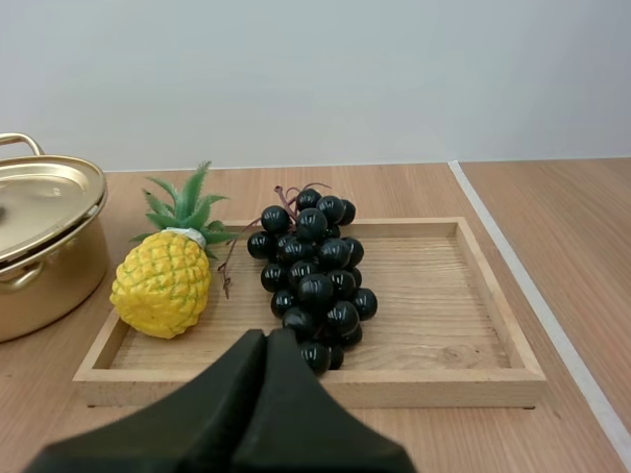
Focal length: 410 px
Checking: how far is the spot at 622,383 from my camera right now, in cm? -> Its depth is about 23.8 cm.
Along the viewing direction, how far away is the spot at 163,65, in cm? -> 41.4 cm, roughly.
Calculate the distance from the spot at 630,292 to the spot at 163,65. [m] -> Straight line: 0.464 m.
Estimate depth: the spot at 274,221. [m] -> It's 0.294 m away.
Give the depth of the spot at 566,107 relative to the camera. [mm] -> Depth: 439 mm.
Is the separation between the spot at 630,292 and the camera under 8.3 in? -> no
